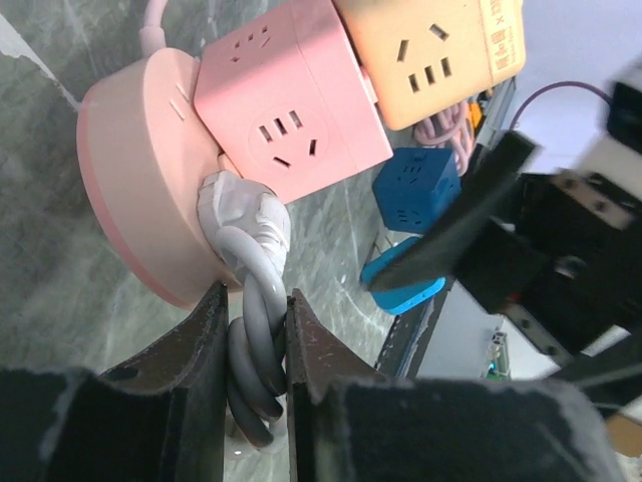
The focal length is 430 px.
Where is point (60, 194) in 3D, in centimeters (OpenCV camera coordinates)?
(-11.2, -2.0, 17.6)

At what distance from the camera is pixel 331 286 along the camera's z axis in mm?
376

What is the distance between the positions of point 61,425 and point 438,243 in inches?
9.45

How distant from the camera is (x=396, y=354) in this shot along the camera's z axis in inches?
20.58

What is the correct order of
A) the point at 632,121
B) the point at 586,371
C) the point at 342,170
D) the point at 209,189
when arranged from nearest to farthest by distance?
the point at 209,189
the point at 342,170
the point at 586,371
the point at 632,121

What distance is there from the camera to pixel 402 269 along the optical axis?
0.832ft

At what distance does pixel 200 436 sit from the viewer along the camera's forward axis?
0.240 ft

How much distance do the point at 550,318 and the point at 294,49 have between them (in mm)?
217

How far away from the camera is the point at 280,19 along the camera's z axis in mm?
153

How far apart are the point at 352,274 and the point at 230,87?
0.278m

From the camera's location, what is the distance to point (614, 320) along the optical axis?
0.233 metres

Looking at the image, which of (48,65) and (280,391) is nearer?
(280,391)

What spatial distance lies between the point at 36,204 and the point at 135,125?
0.079 m

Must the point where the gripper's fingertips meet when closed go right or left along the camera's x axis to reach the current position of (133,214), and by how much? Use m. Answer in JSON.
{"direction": "left", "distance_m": 0.038}

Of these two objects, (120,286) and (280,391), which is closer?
(280,391)

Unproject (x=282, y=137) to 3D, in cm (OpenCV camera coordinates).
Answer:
(-1.4, -3.7, 15.5)

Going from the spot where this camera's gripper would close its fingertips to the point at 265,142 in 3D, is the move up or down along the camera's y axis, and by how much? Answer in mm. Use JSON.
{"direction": "up", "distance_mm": 54}

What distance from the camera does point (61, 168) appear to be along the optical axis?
17.5 centimetres

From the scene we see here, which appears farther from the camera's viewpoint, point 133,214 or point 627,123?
point 627,123

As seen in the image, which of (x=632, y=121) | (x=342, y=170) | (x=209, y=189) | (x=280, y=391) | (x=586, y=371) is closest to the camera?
(x=280, y=391)

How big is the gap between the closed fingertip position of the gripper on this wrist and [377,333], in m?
0.342

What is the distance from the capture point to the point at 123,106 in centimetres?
12.4

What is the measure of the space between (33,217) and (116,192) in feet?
0.231

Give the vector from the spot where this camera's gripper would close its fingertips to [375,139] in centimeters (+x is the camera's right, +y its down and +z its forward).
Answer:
(3.9, -5.4, 0.8)

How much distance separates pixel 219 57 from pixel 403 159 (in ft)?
0.960

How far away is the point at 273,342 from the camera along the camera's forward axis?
12.1 centimetres

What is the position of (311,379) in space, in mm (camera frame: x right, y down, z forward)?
(-2, 23, 73)
